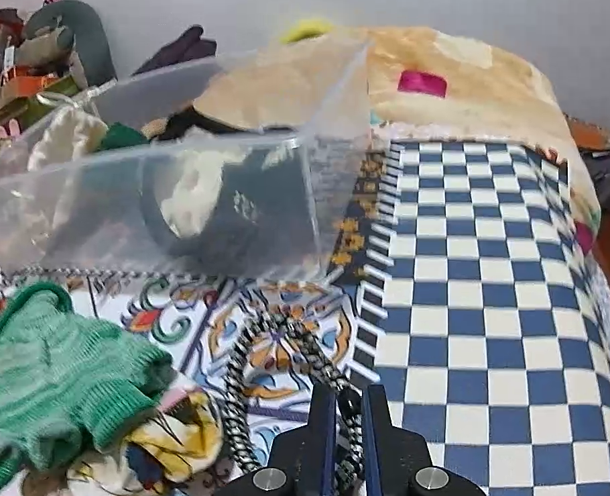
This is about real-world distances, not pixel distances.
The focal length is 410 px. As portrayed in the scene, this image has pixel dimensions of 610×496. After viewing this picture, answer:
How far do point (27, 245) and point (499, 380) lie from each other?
0.281 metres

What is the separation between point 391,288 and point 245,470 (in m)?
0.099

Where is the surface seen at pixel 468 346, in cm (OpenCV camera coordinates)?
(6.2, 3.7, 14.7)

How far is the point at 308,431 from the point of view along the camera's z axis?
0.091 meters

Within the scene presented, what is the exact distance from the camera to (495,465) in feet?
0.360

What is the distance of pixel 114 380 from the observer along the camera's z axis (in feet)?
0.403

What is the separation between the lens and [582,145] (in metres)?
1.149

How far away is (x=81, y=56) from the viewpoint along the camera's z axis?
1.465 metres

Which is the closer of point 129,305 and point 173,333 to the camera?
point 173,333

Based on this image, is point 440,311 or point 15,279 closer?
point 440,311

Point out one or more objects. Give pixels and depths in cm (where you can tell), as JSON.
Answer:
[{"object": "beige blanket", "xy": [454, 68], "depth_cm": 69.2}, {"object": "black-and-white braided cord", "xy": [234, 381]}, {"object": "floral cloth", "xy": [166, 450], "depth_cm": 11.5}, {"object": "box", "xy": [166, 195], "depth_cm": 17.0}, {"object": "patterned bedspread", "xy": [488, 282], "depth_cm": 17.0}]

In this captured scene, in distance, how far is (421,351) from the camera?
151 mm

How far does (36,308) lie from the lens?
6.27 inches

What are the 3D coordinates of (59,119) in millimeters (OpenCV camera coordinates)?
(-172, -94, 243)

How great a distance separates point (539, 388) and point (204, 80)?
0.296 meters

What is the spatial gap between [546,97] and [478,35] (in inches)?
34.50

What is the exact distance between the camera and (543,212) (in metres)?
0.199

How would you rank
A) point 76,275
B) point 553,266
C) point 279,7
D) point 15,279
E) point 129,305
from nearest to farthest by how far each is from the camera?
point 553,266 < point 129,305 < point 76,275 < point 15,279 < point 279,7
